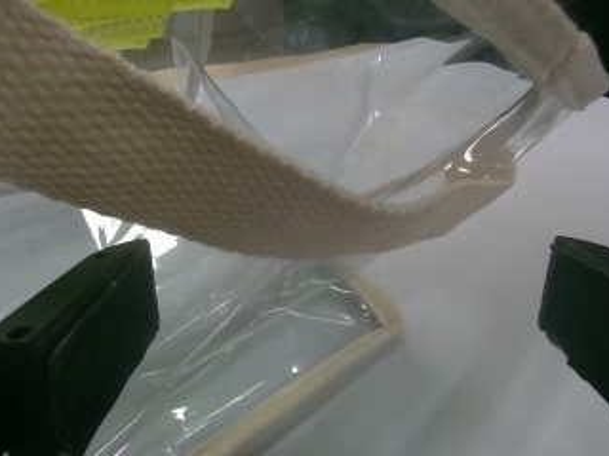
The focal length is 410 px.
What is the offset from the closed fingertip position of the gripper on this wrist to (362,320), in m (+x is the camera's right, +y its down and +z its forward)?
(0.019, 0.039, 0.094)

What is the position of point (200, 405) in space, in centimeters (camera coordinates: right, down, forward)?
(-4.2, 7.1, 16.5)

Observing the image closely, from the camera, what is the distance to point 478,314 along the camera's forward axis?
219mm

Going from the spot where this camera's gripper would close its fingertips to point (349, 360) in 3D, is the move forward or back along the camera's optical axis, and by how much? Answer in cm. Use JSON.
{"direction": "forward", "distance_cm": 7.2}

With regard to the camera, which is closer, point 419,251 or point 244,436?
point 244,436

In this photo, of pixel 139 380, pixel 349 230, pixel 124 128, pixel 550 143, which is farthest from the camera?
pixel 550 143

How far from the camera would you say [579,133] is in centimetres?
42.3

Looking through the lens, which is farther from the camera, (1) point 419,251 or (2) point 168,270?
(1) point 419,251

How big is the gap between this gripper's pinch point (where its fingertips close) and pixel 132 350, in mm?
57

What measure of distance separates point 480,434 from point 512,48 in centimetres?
15.2

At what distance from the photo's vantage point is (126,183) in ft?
0.202

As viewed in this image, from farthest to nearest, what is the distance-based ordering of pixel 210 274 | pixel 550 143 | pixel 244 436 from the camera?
pixel 550 143
pixel 210 274
pixel 244 436

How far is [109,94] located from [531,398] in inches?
8.03

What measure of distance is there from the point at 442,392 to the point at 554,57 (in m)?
0.145

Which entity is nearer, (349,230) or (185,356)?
(349,230)

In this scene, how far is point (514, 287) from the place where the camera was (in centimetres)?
23.8

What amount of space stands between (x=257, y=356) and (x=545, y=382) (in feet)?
0.436

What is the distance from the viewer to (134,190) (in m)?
0.063

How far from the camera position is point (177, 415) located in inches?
6.35

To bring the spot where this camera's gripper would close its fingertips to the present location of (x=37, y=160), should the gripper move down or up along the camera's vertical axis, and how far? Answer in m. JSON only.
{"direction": "up", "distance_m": 0.017}

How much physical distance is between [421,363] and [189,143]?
16.9cm

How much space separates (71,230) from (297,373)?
0.164m

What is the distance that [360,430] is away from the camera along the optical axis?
16.6cm

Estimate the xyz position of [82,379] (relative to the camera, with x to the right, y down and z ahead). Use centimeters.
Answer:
(-3.5, 2.4, 6.5)

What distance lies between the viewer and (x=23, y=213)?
0.837 feet

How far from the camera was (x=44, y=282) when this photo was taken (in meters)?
0.214

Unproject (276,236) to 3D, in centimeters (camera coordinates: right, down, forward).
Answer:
(-0.5, 0.2, 7.4)
